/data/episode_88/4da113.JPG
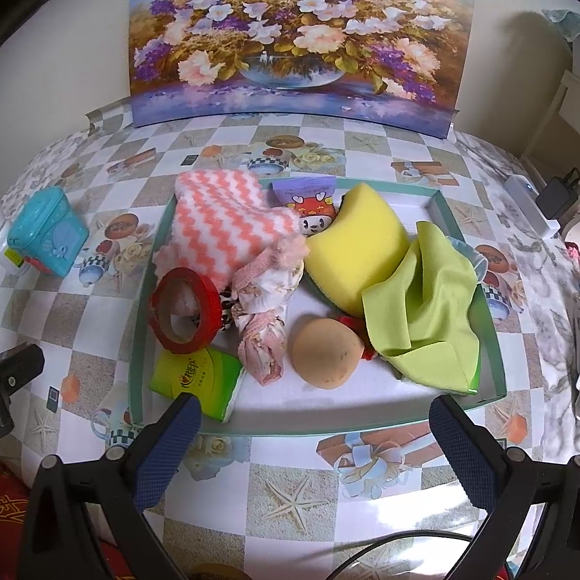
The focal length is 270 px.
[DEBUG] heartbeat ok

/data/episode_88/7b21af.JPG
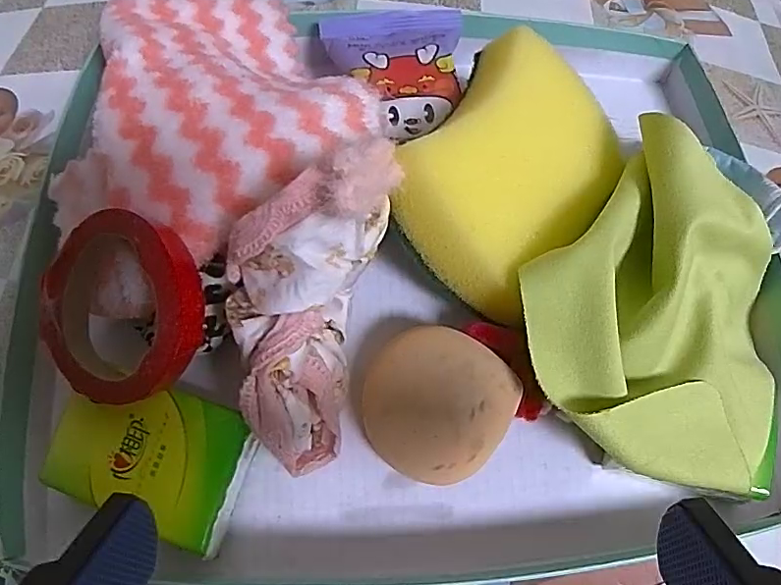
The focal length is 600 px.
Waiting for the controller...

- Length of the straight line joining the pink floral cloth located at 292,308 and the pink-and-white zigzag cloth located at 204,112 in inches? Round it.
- 3 inches
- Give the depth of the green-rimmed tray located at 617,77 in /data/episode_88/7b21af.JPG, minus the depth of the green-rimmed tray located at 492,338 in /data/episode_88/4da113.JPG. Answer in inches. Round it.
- 3 inches
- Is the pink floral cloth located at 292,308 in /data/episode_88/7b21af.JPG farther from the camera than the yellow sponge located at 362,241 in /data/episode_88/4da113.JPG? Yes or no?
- No
